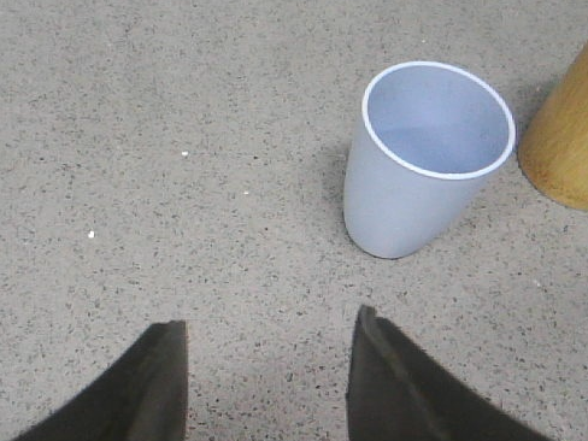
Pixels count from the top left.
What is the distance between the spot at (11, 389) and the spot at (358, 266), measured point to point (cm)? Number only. 20.8
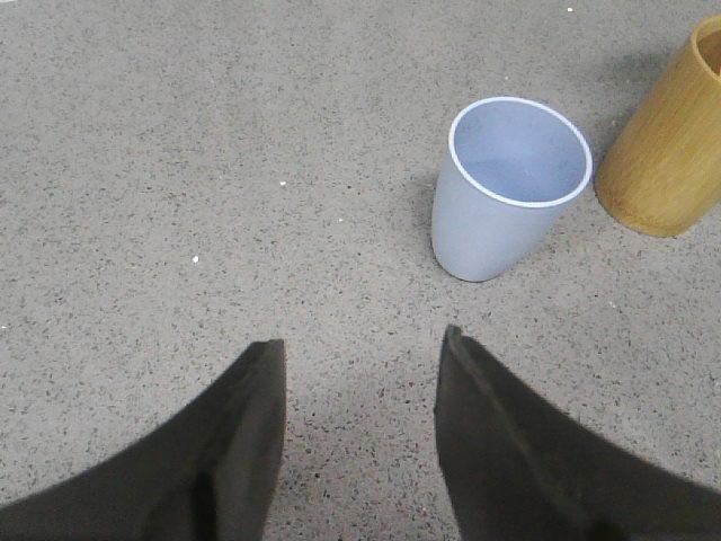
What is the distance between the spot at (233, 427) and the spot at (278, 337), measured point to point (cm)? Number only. 26.2
